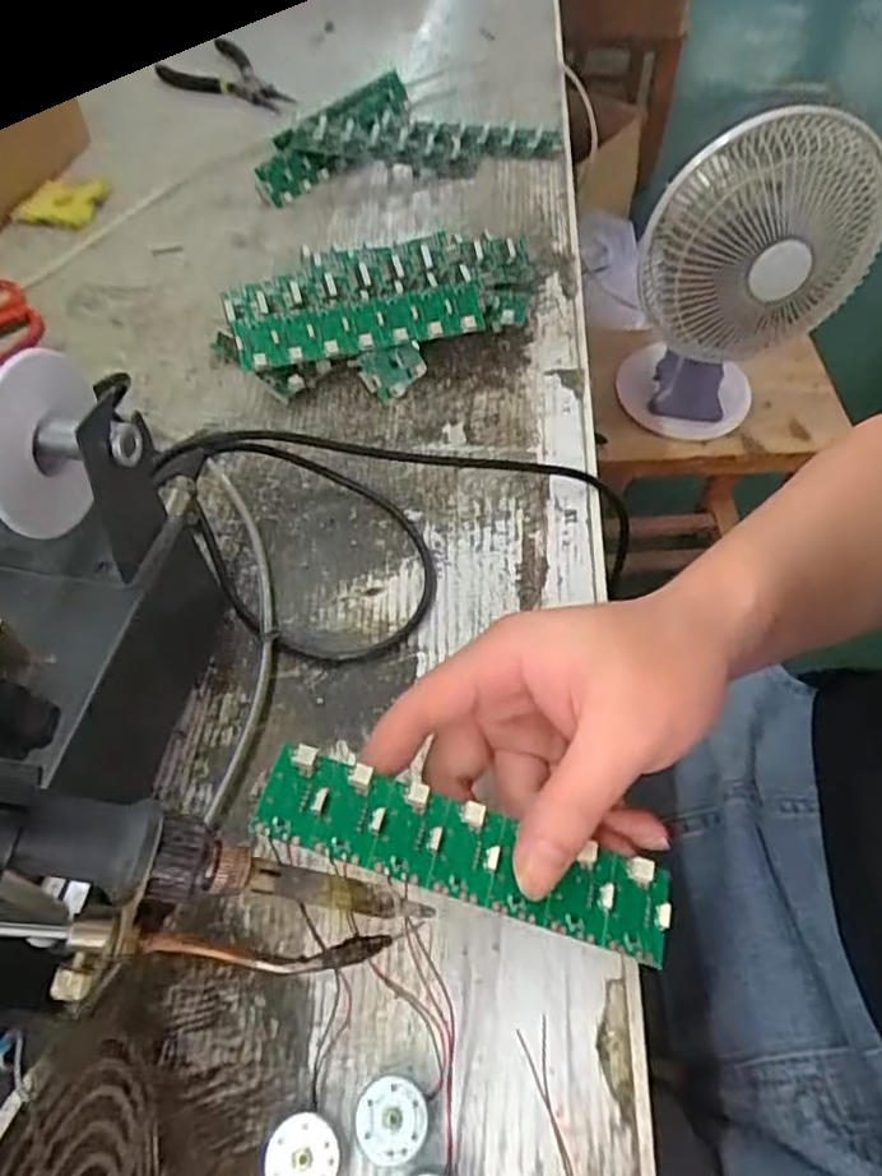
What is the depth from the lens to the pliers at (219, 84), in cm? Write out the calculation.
Opposite edges: (154, 68), (295, 101)
Physical span across the line of sight ~ 13.0 cm
Apparent span = sqrt((295 - 154)**2 + (101 - 68)**2) = 145 px
Focal length ~ 740 px
Distance from the camera = focal length * physical span / apparent span = 740 * 13.0 / 145 = 66.3 cm
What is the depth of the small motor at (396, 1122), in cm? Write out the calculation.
Opposite edges: (390, 1074), (390, 1170)
Physical span across the line of sight ~ 3.1 cm
Apparent span = 1170 - 1074 = 96 px
Distance from the camera = focal length * physical span / apparent span = 740 * 3.1 / 96 = 23.9 cm
